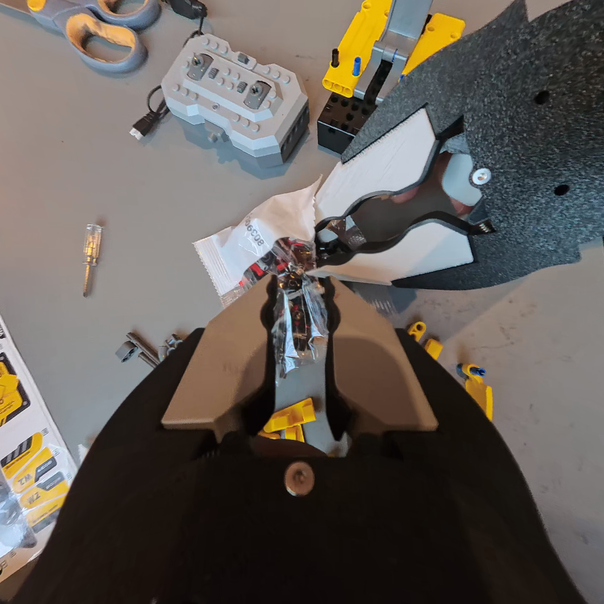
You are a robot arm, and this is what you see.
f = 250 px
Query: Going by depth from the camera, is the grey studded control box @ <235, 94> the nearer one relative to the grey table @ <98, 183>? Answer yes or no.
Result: Yes.
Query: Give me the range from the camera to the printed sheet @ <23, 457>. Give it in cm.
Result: It's roughly 19.7 cm from the lens.
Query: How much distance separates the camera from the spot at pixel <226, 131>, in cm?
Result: About 18.2 cm.
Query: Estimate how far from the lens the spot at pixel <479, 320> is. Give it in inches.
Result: It's about 7.1 in away.
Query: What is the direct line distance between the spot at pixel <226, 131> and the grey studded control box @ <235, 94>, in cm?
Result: That's roughly 2.3 cm.
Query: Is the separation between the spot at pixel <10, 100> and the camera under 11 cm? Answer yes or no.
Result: No.
